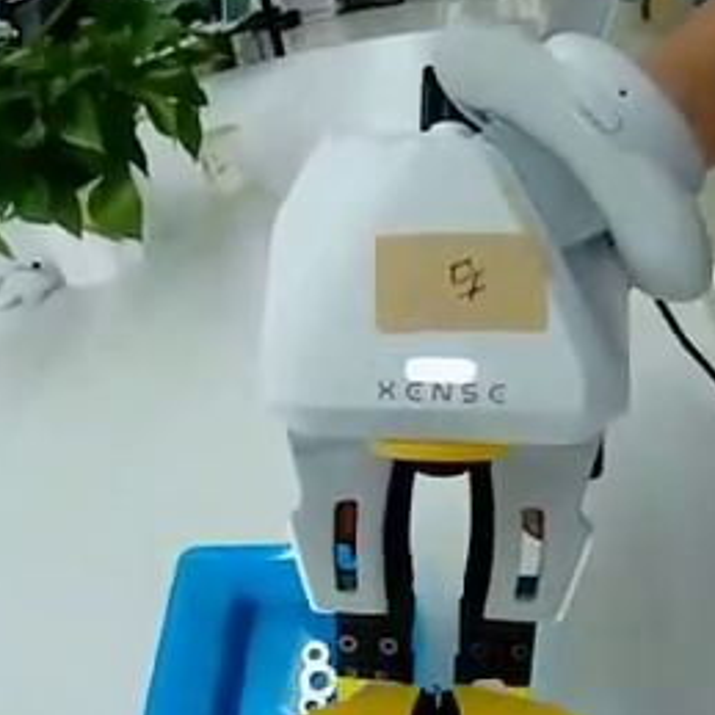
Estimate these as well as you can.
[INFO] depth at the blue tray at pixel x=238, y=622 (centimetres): 30
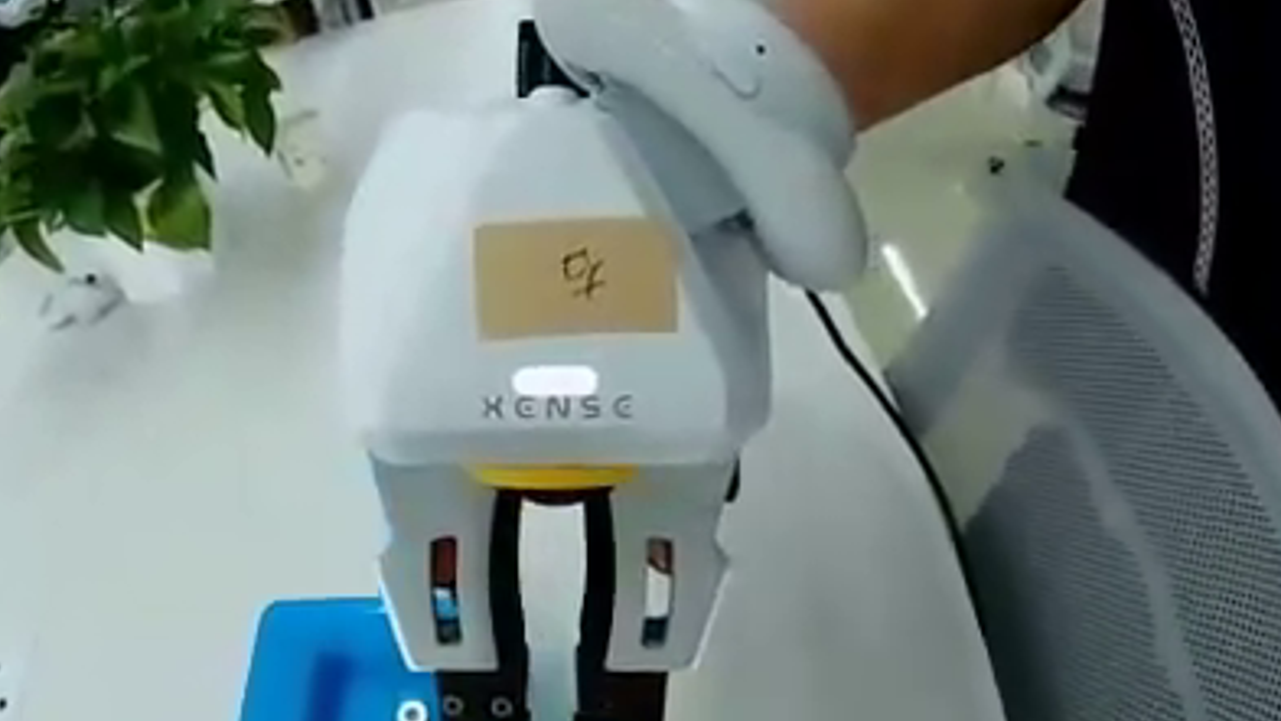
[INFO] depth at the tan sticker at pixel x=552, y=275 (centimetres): 9
